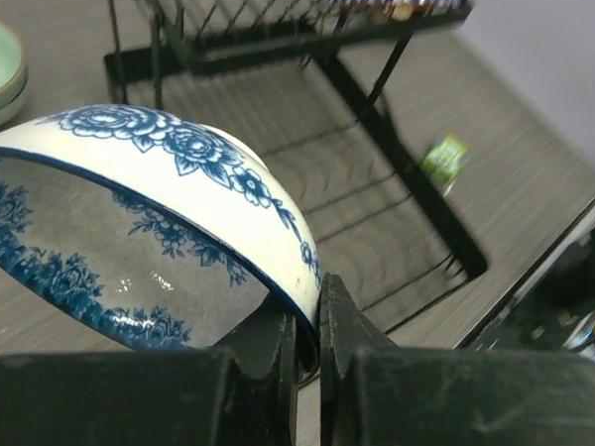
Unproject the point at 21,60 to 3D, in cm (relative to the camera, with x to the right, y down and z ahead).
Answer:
(-26.9, -15.8, 42.6)

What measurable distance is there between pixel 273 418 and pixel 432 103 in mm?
687

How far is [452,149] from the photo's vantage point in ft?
2.001

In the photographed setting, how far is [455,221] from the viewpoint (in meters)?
0.493

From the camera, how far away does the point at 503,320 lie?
1.705ft

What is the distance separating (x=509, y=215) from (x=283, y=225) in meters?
0.583

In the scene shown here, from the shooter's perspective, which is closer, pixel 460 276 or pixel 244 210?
pixel 244 210

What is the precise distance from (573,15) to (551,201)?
0.295 m

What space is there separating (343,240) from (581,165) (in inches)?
19.07

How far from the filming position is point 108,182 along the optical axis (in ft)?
0.293

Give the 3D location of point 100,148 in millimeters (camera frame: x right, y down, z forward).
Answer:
(-42, -16, 93)

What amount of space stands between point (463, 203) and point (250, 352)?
1.877ft

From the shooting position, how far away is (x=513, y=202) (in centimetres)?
61.8

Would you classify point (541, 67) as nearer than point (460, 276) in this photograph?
No

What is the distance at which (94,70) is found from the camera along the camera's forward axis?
0.537m

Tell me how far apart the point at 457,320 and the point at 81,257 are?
1.470ft

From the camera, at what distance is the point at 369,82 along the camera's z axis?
0.654 m

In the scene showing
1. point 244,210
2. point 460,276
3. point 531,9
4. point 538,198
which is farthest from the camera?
point 531,9

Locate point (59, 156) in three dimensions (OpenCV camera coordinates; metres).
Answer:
(-0.049, -0.014, 0.090)

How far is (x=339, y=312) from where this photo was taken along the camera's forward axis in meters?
0.097

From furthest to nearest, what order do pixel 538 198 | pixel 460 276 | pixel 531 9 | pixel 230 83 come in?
pixel 531 9
pixel 538 198
pixel 230 83
pixel 460 276

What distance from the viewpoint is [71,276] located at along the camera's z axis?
6.57 inches

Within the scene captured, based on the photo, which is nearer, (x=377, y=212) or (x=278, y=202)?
(x=278, y=202)
